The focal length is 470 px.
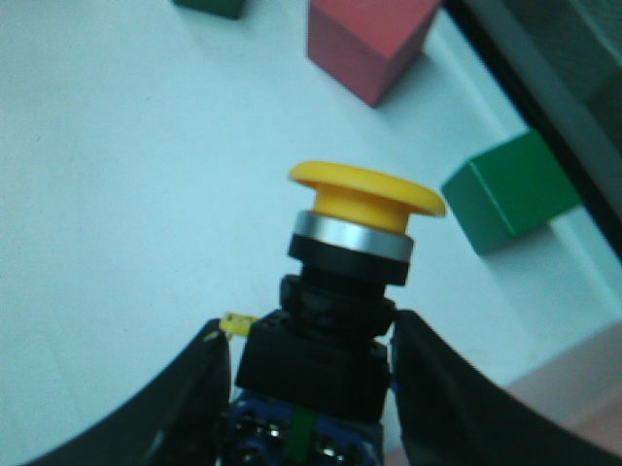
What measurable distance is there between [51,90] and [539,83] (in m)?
0.301

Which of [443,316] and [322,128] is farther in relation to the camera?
[322,128]

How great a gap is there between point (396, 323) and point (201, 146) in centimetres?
22.2

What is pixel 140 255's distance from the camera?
282 millimetres

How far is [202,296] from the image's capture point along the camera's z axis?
10.95 inches

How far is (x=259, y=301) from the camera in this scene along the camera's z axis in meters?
0.279

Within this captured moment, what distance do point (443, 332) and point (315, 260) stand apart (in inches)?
8.08

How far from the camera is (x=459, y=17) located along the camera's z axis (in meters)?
0.326

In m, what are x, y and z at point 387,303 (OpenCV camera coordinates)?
(0.016, 0.018, 0.104)

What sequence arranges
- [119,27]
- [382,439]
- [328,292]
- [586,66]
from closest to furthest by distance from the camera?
1. [382,439]
2. [328,292]
3. [586,66]
4. [119,27]

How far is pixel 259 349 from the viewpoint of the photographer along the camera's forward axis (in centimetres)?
9.5

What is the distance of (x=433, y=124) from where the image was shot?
313 mm

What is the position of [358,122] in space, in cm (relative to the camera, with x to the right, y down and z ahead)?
(2.8, -6.5, 31.1)

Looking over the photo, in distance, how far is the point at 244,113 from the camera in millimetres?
308

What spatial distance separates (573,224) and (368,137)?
0.141m

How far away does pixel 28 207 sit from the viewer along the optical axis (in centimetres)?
28.6

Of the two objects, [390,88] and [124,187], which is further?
[390,88]

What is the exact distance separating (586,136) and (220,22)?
0.785 feet

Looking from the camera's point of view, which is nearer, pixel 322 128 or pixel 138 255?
pixel 138 255

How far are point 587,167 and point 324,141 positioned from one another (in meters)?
0.158

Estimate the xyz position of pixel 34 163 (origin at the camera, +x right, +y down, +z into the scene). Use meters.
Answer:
(-0.171, -0.036, 0.294)

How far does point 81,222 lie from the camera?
0.286 m

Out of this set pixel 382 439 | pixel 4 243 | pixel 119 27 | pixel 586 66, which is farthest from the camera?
pixel 119 27
